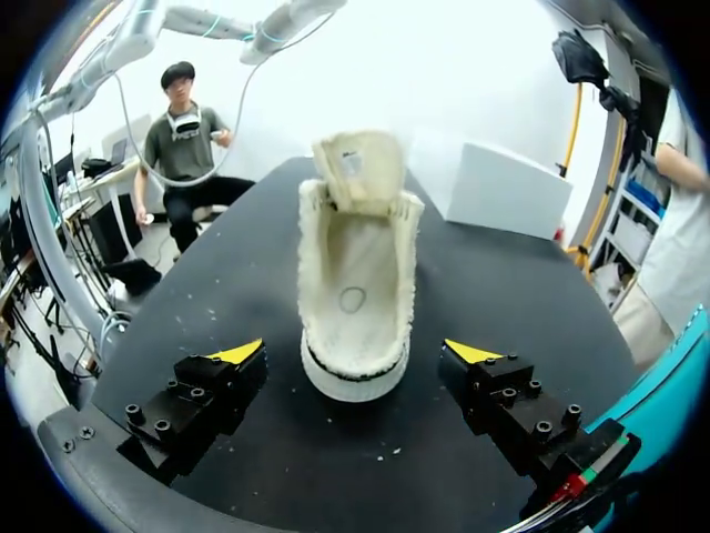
The shoe located at 355,267 and the white box located at 510,189: which one is nearer to the camera?

the shoe

The spot at 320,83 or the spot at 425,147: which one is nearer the camera?

the spot at 425,147

Please give distance of the white box located at 510,189 from the spot at 288,146. Answer in metres.

1.420 metres

How far away from the viewer does the spot at 201,366 sit? Answer in metres.

0.068 metres

Camera distance of the spot at 236,249? Answer in metres.

0.266 metres

what's the gap in depth from the spot at 265,195 to the spot at 294,96
Answer in metres.

0.757 metres

Is the spot at 288,146 less than 0.8 metres away from where the picture was taken? Reply YES or NO.

NO

